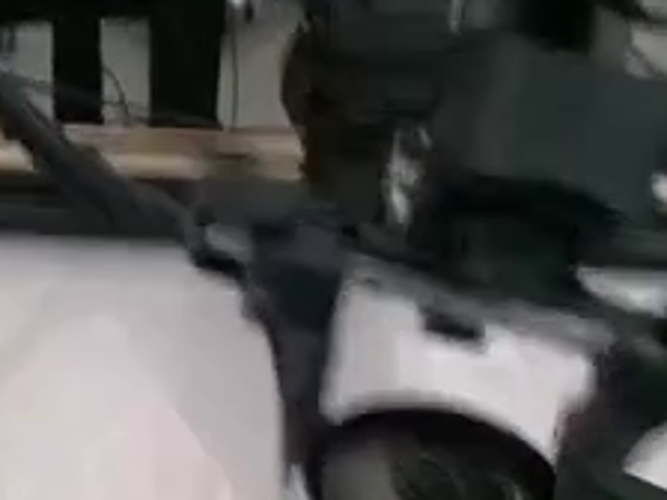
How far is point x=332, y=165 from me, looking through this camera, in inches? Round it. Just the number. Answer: 23
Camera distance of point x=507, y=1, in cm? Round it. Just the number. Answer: 32
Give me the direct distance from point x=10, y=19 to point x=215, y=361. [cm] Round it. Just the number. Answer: 62
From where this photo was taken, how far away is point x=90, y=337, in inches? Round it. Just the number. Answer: 20
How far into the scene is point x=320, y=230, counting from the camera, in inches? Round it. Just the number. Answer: 11
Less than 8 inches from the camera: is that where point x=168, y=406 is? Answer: No.
